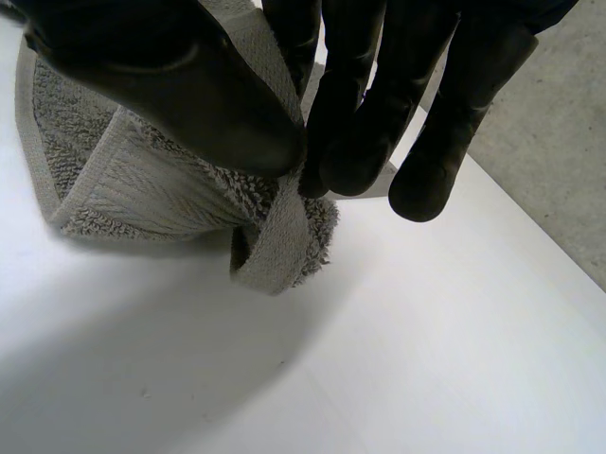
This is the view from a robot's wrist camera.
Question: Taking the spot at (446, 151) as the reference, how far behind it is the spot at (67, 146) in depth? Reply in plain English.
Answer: Just about 7.2 cm.

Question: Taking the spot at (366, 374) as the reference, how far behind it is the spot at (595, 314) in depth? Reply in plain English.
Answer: Just about 25.9 cm.

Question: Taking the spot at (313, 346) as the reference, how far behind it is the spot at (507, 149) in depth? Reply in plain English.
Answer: Just about 39.3 cm.

